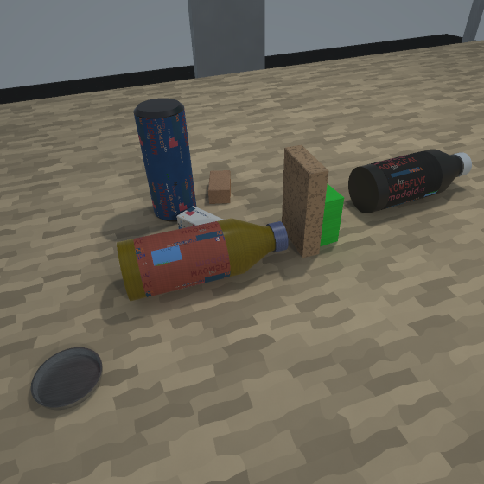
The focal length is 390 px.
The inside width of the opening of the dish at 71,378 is 5.0 cm.
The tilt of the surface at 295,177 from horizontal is 90°.
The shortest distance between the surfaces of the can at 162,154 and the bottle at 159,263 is 7.3 cm.
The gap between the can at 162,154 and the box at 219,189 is 1.7 cm.
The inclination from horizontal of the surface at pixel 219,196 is 90°.
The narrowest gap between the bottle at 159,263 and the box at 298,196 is 1.9 cm.
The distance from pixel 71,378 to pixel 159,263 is 11.3 cm.
